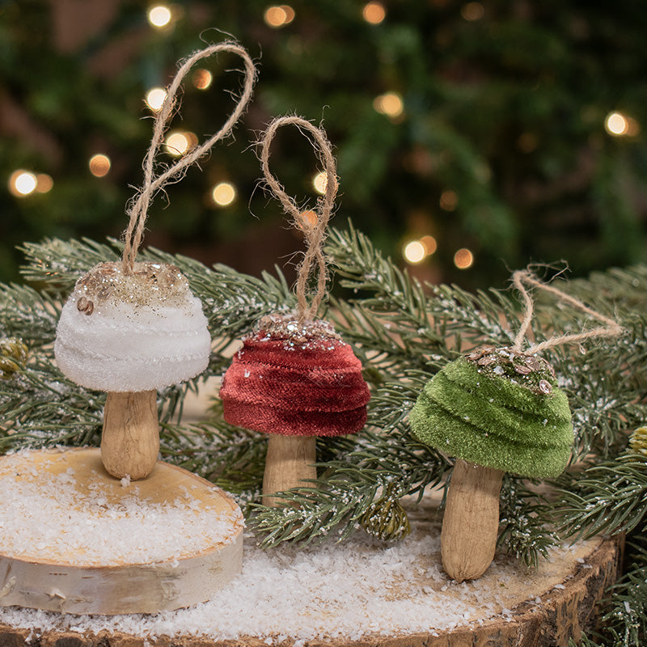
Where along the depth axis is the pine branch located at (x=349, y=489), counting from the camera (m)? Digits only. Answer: 0.424
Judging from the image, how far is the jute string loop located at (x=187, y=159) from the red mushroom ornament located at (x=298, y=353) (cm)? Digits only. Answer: 8.5
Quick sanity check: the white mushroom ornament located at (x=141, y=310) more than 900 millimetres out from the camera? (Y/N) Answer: N
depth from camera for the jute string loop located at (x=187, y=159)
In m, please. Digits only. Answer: 0.405
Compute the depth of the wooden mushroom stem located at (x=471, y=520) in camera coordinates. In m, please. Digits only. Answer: 0.401
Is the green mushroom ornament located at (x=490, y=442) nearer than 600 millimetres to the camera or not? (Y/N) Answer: Y
